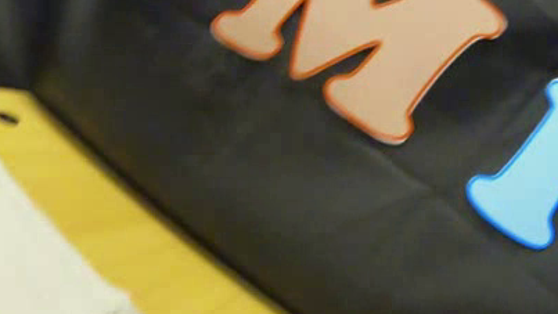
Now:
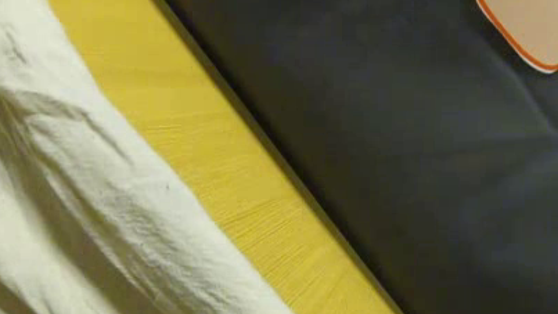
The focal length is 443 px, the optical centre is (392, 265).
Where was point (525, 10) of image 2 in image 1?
[367, 98]
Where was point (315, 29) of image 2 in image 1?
[217, 155]
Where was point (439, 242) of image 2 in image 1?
[364, 295]
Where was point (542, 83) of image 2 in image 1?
[398, 152]
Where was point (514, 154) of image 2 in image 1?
[394, 211]
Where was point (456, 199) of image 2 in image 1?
[364, 258]
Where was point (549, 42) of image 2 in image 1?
[392, 118]
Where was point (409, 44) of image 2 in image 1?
[290, 150]
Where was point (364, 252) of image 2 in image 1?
out of view
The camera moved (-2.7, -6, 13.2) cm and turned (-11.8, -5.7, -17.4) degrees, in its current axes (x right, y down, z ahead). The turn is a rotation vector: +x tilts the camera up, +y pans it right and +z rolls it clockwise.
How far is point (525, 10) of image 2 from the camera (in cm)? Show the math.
In image 1: (367, 98)
Lens distortion: too large to triangulate
Depth ≈ 39.0 cm
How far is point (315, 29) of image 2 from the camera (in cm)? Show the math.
In image 1: (217, 155)
Lens distortion: too large to triangulate
Depth ≈ 45.8 cm
